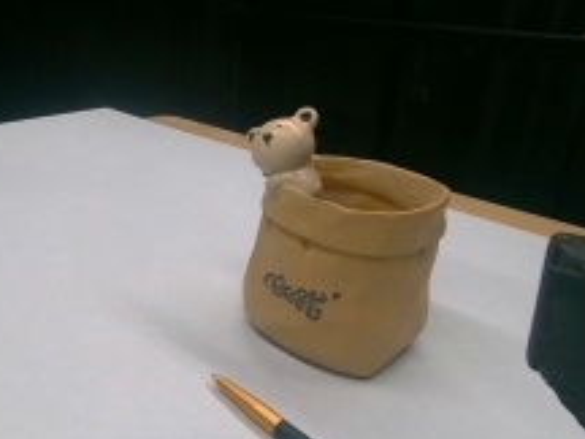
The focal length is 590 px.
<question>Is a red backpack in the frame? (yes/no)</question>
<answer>no</answer>
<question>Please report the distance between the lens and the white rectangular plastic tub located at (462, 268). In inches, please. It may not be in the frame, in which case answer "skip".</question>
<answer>skip</answer>
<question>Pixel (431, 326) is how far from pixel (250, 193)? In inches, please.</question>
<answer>8.0 in</answer>
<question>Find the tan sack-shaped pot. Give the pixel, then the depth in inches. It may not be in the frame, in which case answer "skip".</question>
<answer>(342, 283), 9.6 in</answer>
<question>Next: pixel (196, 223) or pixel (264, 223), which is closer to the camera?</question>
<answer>pixel (264, 223)</answer>
